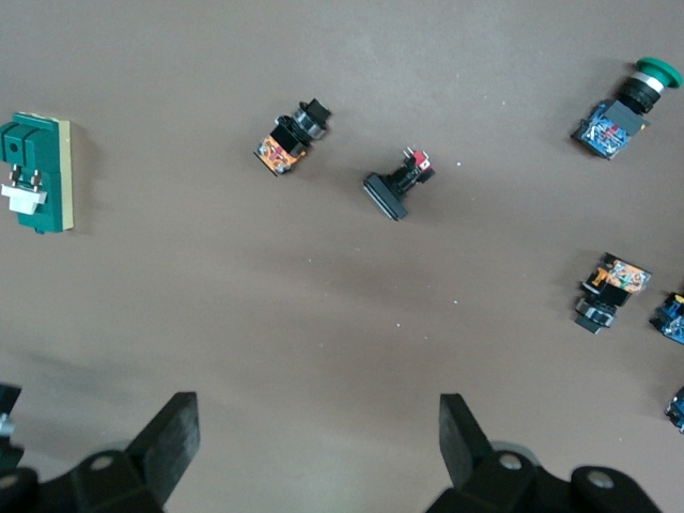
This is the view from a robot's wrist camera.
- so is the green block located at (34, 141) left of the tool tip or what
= Yep.
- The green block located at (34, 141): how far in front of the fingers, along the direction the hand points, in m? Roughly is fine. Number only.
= 0.26
